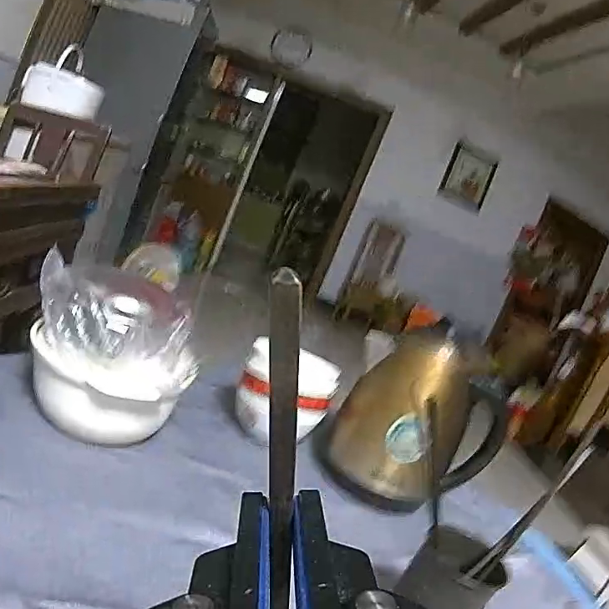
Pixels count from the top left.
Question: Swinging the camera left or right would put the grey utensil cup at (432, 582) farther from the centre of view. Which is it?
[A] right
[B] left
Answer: B

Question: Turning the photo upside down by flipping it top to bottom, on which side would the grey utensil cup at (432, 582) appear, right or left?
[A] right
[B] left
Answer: A

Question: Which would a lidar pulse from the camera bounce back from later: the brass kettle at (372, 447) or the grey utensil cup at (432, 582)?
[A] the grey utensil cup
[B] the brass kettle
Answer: B

